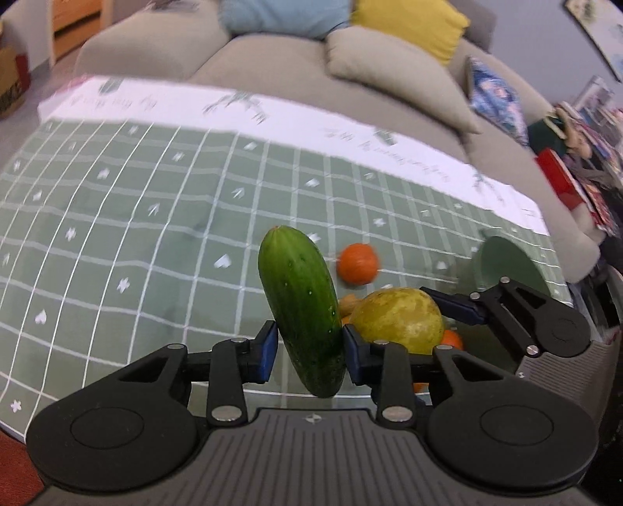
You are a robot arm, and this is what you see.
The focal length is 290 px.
Q: Who's closer to the camera, the surface at (117,446) or the surface at (547,341)? Tell me briefly.
A: Pretty sure it's the surface at (117,446).
Q: Given 0.4m, is the surface at (126,341) nearer the camera than that?
A: Yes
Q: what's the real distance the surface at (547,341) to the surface at (131,132)
Give it in m. Tell me briefly.
A: Best guess: 0.530m.
